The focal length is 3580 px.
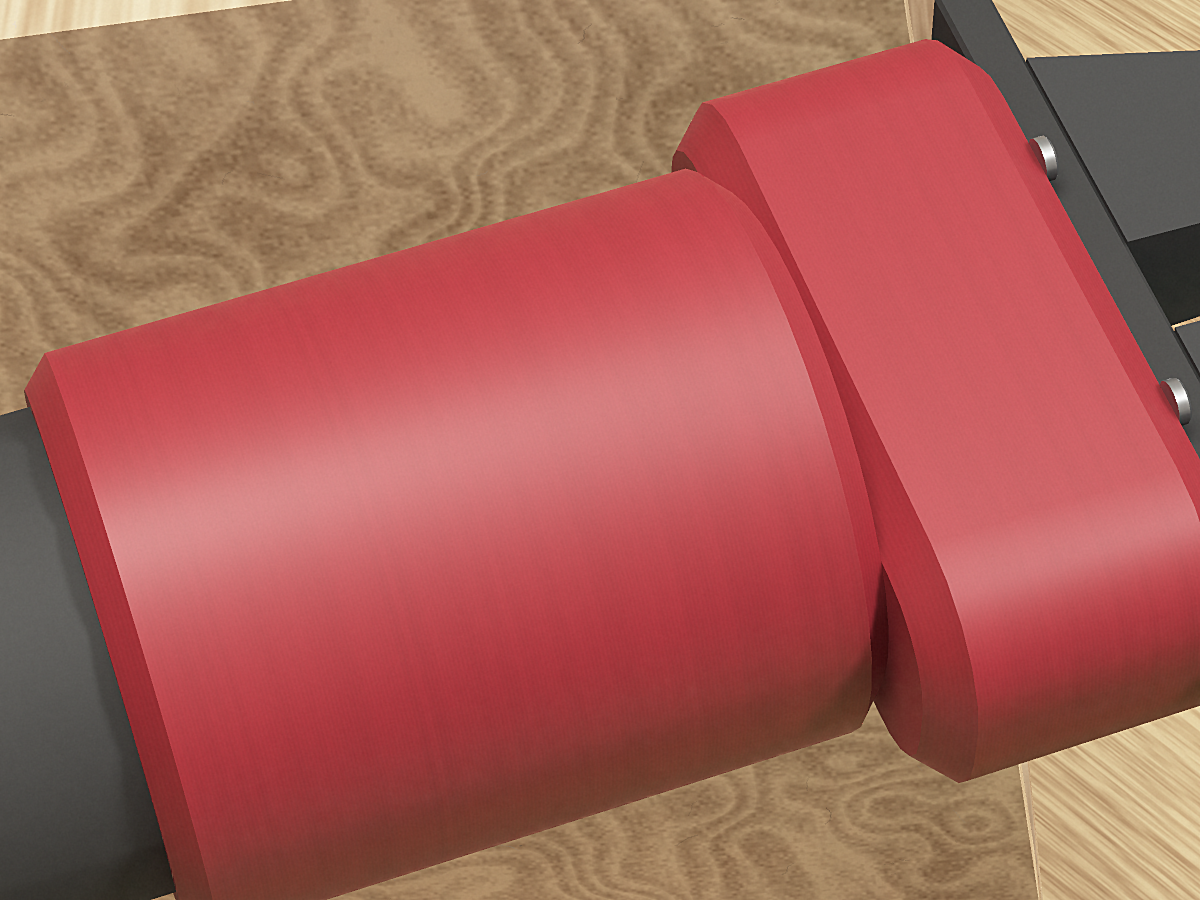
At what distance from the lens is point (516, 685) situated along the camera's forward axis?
34.5cm

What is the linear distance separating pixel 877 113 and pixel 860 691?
2.51 inches

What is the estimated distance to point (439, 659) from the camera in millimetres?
342

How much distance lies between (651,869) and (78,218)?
171mm

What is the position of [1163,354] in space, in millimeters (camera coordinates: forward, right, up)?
(373, 59, 10)

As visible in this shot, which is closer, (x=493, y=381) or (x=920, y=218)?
(x=493, y=381)

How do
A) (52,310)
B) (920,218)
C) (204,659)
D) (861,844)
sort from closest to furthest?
(204,659)
(920,218)
(52,310)
(861,844)

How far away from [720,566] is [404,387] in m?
0.035

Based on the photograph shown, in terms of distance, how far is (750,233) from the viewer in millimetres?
357

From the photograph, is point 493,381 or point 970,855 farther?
point 970,855

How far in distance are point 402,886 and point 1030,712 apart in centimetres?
25.1

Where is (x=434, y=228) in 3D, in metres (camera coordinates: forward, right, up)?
(0.473, -0.022, 0.029)

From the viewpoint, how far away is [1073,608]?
351mm

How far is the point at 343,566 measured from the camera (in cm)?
34.0

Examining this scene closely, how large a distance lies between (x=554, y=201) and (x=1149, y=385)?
0.408ft

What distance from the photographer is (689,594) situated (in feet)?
1.138

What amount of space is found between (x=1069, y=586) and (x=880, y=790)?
0.223 m

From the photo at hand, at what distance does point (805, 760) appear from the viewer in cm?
56.4

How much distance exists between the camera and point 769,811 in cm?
57.5

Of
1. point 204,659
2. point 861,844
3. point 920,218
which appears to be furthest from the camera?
point 861,844

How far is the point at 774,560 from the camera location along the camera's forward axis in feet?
1.142

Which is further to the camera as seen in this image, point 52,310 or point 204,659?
point 52,310

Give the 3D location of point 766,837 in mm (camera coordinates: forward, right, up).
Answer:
(580, 27, -63)
